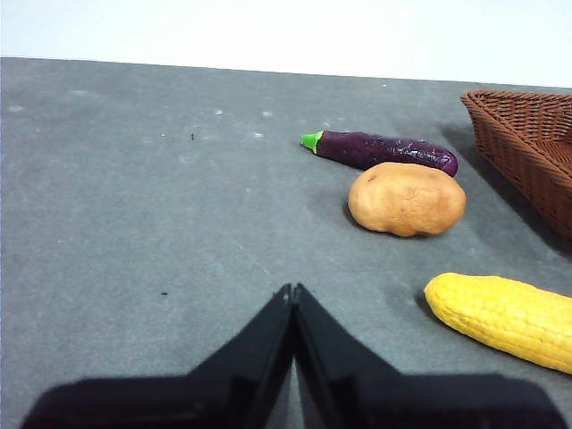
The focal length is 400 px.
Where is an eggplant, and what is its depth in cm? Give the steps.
Location: (380, 150)
Endpoints: (300, 143), (458, 163)
Span in pixels = √((458 − 300)² + (163 − 143)²) = 159 px
Real span ≈ 17.2 cm
Depth = focal length × real span ÷ span in pixels = 400 × 17.2 ÷ 159 = 43.3 cm
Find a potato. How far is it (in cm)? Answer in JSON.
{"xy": [407, 199], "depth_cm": 31.8}
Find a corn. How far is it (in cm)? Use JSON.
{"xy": [505, 318], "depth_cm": 23.7}
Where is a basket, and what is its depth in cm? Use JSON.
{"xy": [529, 152], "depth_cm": 37.3}
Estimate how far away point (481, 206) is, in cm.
40.3
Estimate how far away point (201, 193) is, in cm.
37.2
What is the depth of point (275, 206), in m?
0.367
